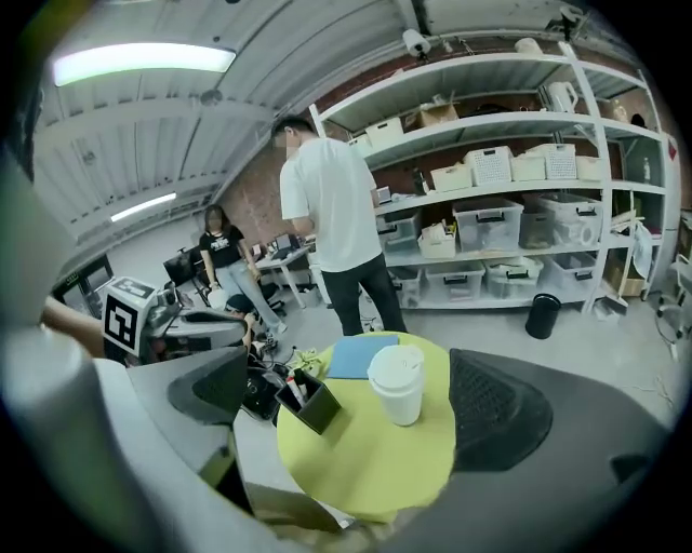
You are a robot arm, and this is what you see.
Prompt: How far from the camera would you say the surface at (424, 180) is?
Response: 101.7 cm or so.

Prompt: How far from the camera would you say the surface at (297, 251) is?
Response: 222.4 cm or so.

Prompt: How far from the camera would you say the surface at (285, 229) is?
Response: 249.8 cm or so.

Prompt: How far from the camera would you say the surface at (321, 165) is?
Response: 61.7 cm or so.

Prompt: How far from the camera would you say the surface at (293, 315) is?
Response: 219.6 cm or so.

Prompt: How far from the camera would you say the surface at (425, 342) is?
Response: 44.6 cm or so.

